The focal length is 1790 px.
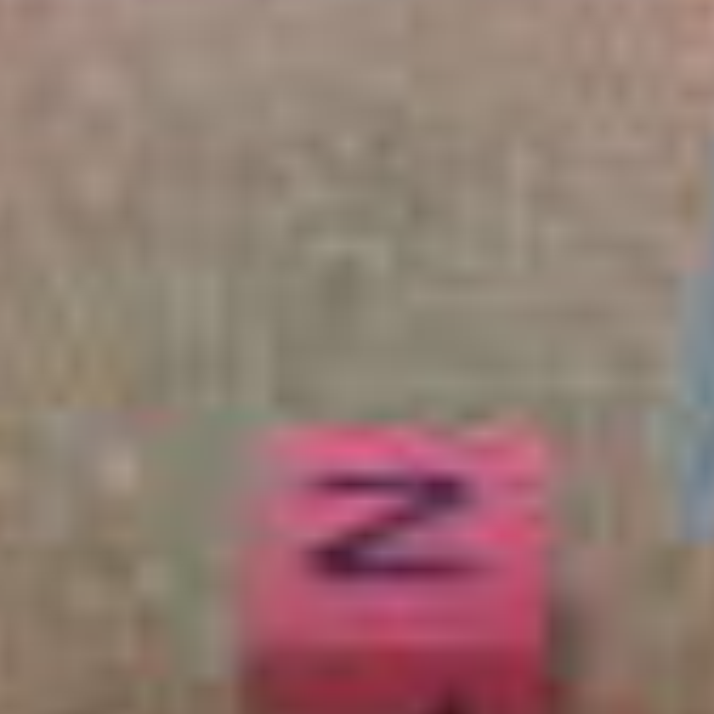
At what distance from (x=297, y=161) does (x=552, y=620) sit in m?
0.10

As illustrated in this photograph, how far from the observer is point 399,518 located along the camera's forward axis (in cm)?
21.1

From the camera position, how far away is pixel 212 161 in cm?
30.6

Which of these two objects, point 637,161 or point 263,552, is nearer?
point 263,552

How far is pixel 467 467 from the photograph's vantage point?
0.22m

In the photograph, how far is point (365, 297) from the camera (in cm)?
28.6

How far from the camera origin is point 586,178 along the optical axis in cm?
30.5

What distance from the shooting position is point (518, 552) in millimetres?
208

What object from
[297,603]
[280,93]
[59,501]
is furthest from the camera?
[280,93]

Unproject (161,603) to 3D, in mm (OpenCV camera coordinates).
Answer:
(-27, 34, 245)

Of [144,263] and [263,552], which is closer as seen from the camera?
[263,552]

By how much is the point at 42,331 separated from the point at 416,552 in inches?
3.75

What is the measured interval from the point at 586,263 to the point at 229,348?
0.06m

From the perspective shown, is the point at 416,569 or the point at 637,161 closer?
the point at 416,569

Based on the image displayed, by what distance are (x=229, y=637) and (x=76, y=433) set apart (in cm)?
4.4

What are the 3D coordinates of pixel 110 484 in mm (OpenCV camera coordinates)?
(-36, 19, 259)

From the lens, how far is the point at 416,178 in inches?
11.99

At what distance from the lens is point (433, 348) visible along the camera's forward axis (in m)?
0.28

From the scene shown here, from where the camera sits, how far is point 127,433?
26.6cm

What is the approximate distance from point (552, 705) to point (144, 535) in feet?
0.20

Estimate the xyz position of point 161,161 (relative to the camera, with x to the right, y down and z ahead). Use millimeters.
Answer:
(-33, -33, 306)

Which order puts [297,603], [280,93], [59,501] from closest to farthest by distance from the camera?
[297,603]
[59,501]
[280,93]

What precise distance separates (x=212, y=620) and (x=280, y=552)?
0.04 metres
